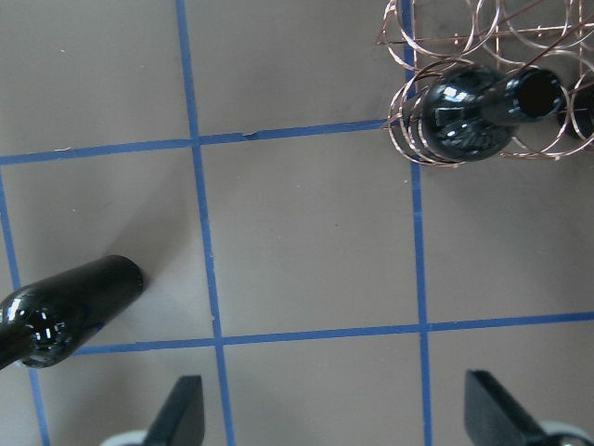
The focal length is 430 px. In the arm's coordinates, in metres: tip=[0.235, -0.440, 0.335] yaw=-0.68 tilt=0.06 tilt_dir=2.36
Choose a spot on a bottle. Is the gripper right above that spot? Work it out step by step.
Bottle: at (54, 313)
Where the gripper would land: (326, 247)
Offset right in the picture ≈ -0.224 m
Offset up in the picture ≈ -0.030 m
Picture right, in the arm's axes = (cos(yaw), sin(yaw)) = (cos(-0.68), sin(-0.68)) = (0.778, -0.629)
Picture up, in the arm's axes = (-sin(yaw), cos(yaw)) = (0.629, 0.778)
Move = offset right × picture right + offset up × picture up = -0.224 × (0.778, -0.629) + (-0.030) × (0.629, 0.778) = (-0.193, 0.118) m
New position = tip + move = (0.235, -0.440) + (-0.193, 0.118) = (0.042, -0.322) m
Distance to move = √((-0.193)² + 0.118²) = 0.226 m
Lined up (within 0.02 m)? 0.226 ≥ 0.02, so no
